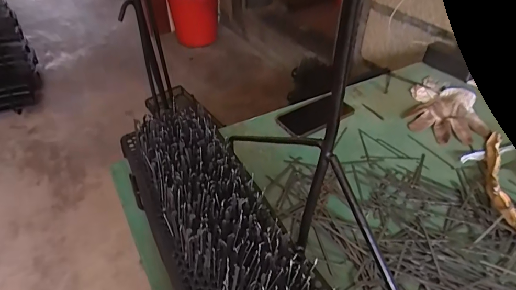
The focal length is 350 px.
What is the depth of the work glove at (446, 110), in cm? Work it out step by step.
Edge pixels: (405, 110), (488, 136)
Actual size ~ 18.6 cm
Apparent size = sqrt((488 - 405)**2 + (136 - 110)**2) = 87 px
Depth = focal length * actual size / apparent size = 350 * 18.6 / 87 = 74.8 cm
